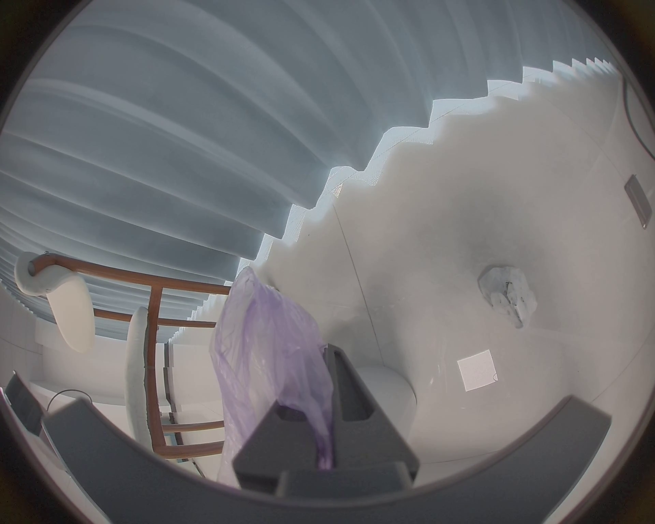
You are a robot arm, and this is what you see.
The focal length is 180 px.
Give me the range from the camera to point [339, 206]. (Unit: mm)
It's about 533 millimeters away.
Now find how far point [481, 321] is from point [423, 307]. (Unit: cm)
It comes to 11.9 centimeters.
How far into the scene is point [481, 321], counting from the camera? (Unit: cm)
I'd say 25.4 centimeters.
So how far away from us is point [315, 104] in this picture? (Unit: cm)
Roughly 27.8 centimeters from the viewpoint.
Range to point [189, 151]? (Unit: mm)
Somewhere near 351 millimeters.
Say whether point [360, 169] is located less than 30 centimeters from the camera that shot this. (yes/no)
no
